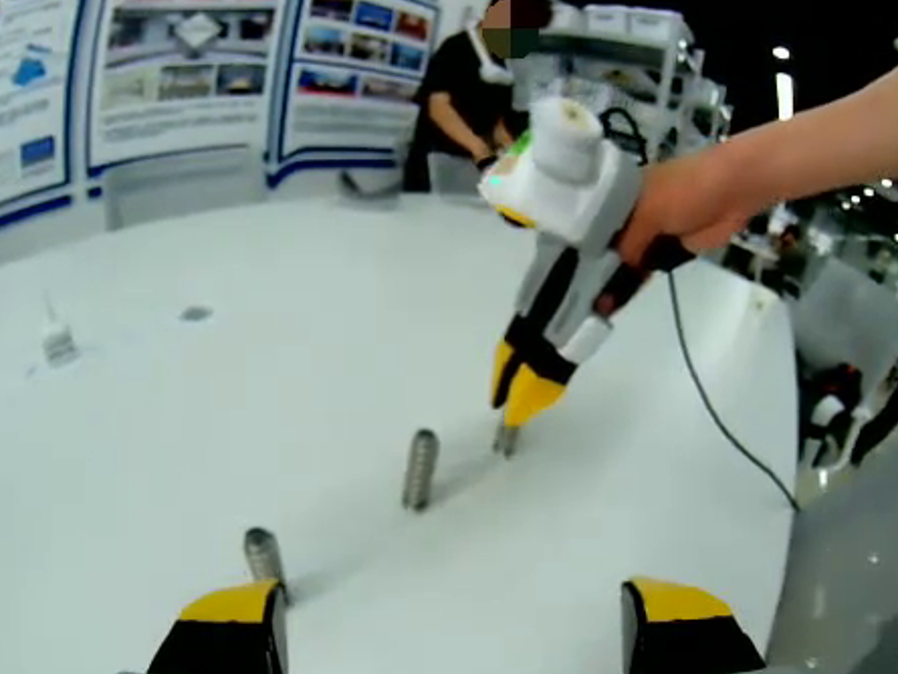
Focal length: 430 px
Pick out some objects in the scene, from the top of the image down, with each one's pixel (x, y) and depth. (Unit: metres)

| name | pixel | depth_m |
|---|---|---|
| grey chair | [448, 174] | 1.360 |
| grey chair | [136, 192] | 0.703 |
| silver metal bolt | [507, 436] | 0.305 |
| silver metal bolt | [422, 459] | 0.233 |
| silver metal bolt | [261, 549] | 0.155 |

